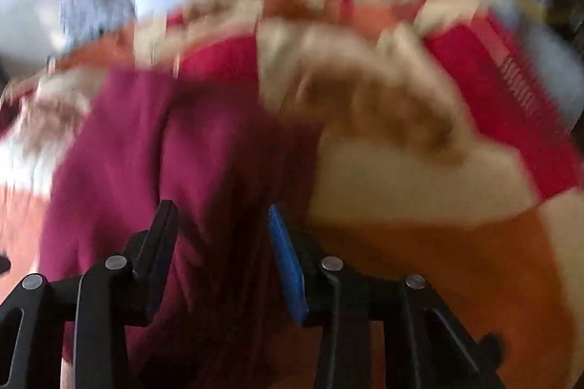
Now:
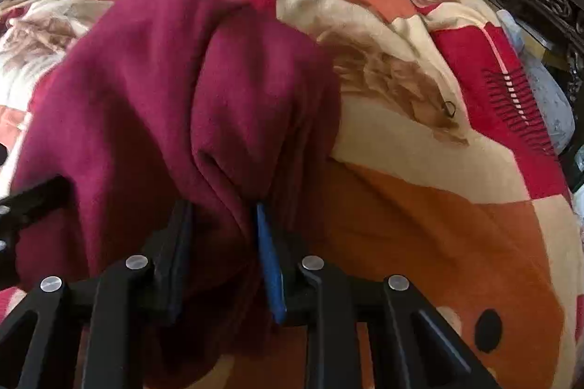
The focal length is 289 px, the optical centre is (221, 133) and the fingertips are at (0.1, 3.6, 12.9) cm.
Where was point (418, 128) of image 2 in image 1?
[410, 157]
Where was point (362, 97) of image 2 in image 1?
[348, 139]
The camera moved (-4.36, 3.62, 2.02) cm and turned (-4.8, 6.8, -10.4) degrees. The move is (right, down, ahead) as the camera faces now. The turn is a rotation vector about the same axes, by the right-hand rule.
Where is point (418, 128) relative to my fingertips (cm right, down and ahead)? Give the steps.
In image 1: (410, 157)
Lens distortion: too large to triangulate
Depth ≈ 19.7 cm
Right of the camera ≈ 16.2 cm
Down from the camera ≈ -0.4 cm
From the fingertips = (right, down, depth) - fingertips = (16.2, -0.4, 19.7) - (0.1, 3.6, 12.9) = (16.1, -4.0, 6.8) cm
Would closing now pinch that exact spot? no
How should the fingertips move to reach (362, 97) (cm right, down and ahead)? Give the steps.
In image 1: (348, 139)
Lens distortion: too large to triangulate
Depth ≈ 23.0 cm
Right of the camera ≈ 12.4 cm
Down from the camera ≈ -3.2 cm
From the fingertips = (right, down, depth) - fingertips = (12.4, -3.2, 23.0) - (0.1, 3.6, 12.9) = (12.3, -6.8, 10.1) cm
Would closing now pinch that exact spot? no
